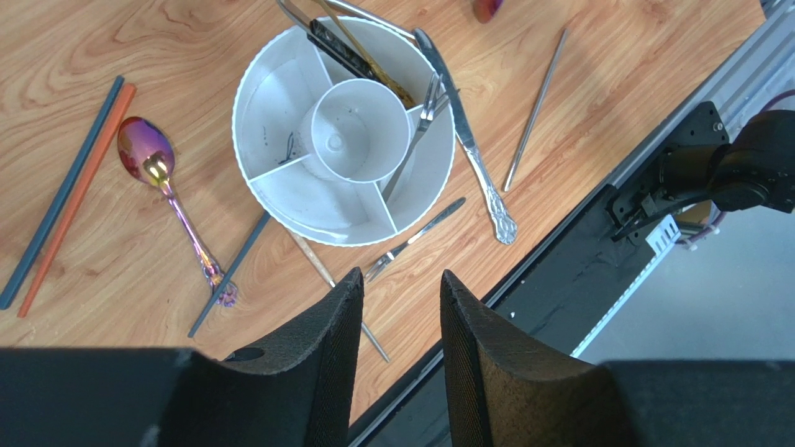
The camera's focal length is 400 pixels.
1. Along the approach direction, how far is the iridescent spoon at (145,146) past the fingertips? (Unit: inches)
The iridescent spoon at (145,146): 6.2 in.
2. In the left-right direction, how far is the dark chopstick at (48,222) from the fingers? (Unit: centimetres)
About 26.0 cm left.
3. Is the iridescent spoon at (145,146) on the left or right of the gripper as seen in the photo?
For the iridescent spoon at (145,146), it's left.
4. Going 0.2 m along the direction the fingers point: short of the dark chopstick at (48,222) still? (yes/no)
no
